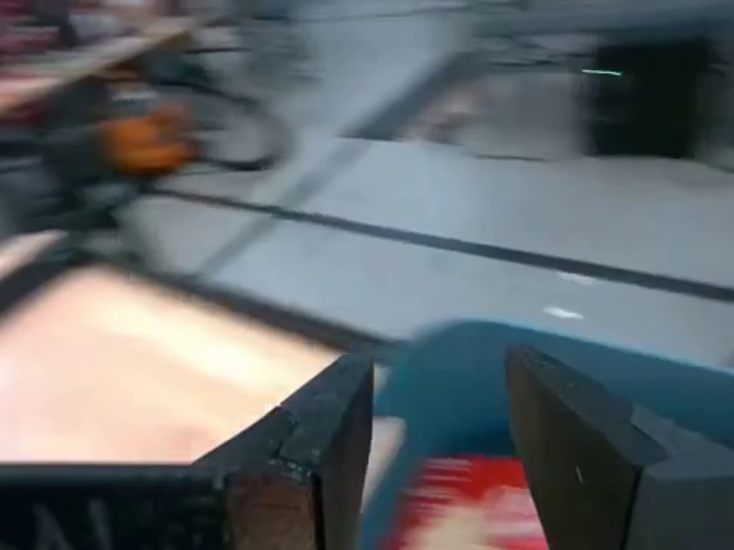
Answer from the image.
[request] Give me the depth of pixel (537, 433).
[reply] About 3.3 in.
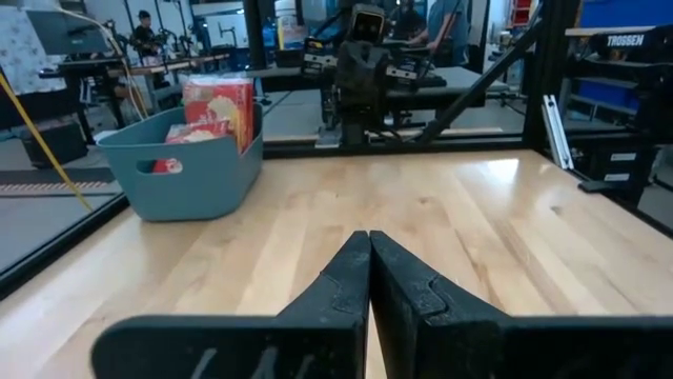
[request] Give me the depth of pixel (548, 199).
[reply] About 18.9 in.
